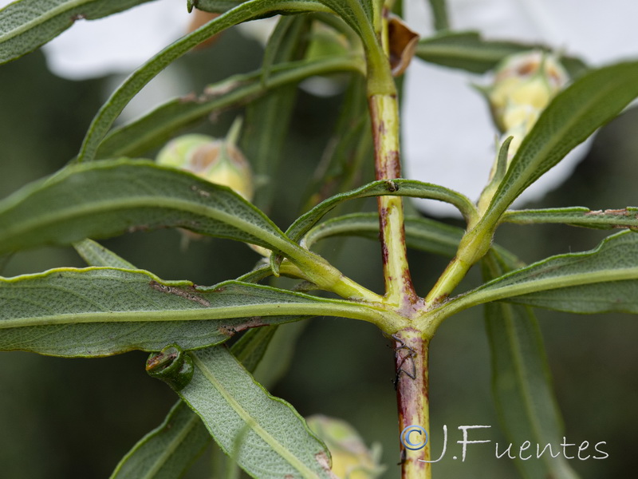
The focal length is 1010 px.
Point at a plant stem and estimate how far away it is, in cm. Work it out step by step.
Location: (387, 172)
Edge pixels: (383, 21), (399, 306)
Span in pixels = sqrt((399 - 383)**2 + (306 - 21)**2) = 285 px
Physical span ~ 3.5 cm
Distance from the camera = focal length * physical span / span in pixels = 1010 * 3.5 / 285 = 12.4 cm
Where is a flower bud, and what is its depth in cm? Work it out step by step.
Location: (210, 161)
Edge pixels: (166, 144), (252, 178)
Span in pixels = sqrt((252 - 166)**2 + (178 - 144)**2) = 92 px
Physical span ~ 1.6 cm
Distance from the camera = focal length * physical span / span in pixels = 1010 * 1.6 / 92 = 17.6 cm
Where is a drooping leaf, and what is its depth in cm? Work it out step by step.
Location: (213, 101)
Edge pixels: (96, 154), (359, 58)
Span in pixels = sqrt((359 - 96)**2 + (154 - 58)**2) = 280 px
Physical span ~ 4.3 cm
Distance from the camera = focal length * physical span / span in pixels = 1010 * 4.3 / 280 = 15.5 cm
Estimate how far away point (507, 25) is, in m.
0.20
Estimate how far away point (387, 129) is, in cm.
12.4
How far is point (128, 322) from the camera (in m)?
0.11
